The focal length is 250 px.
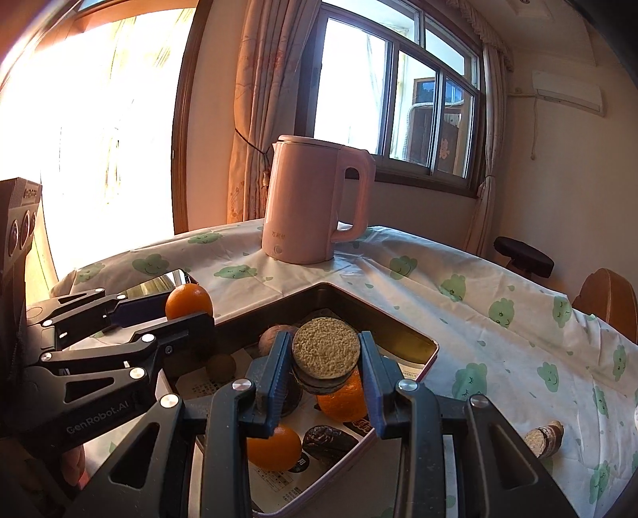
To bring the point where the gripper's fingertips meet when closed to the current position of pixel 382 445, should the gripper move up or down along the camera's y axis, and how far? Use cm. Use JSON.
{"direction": "down", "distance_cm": 9.4}

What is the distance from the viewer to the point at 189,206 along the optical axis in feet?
3.054

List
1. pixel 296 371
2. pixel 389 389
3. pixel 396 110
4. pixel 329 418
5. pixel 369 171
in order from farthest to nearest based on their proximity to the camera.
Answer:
1. pixel 396 110
2. pixel 369 171
3. pixel 329 418
4. pixel 296 371
5. pixel 389 389

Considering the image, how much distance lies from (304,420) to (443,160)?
2.103 meters

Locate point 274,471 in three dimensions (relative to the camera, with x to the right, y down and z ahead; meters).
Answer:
(-0.032, 0.135, 0.125)

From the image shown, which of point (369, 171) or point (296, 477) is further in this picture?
point (369, 171)

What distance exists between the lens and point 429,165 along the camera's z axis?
1.595 m

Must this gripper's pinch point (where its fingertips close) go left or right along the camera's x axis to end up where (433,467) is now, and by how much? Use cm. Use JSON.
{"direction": "right", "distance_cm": 2.6}

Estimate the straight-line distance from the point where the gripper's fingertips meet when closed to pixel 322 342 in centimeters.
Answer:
2.1

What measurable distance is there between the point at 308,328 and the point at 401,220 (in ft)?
5.232

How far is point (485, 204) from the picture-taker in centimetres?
180.5

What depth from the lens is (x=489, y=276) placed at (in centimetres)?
33.7

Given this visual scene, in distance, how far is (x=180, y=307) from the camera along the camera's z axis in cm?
13.7

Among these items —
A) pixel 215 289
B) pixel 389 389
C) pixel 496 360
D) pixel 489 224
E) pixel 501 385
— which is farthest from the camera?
pixel 489 224

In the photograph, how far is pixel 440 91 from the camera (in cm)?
129.2

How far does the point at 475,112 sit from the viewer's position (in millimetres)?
1534

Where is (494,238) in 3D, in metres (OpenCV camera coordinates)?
(1.779, -0.373, 2.051)

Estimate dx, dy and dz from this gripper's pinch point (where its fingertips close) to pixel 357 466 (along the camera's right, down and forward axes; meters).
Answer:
(0.025, 0.101, 0.005)

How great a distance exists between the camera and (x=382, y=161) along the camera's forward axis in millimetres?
1360

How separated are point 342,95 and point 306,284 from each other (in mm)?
1256

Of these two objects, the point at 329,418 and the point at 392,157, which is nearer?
the point at 329,418

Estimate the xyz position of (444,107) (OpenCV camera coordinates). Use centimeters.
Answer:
(97.8, -132.9, 142.6)

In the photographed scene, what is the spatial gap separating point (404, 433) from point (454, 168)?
7.579 feet

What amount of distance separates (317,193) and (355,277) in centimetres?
14.8

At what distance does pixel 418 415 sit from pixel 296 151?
37.8cm

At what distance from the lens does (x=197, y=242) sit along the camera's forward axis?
0.399m

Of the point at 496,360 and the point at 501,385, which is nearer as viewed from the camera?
the point at 501,385
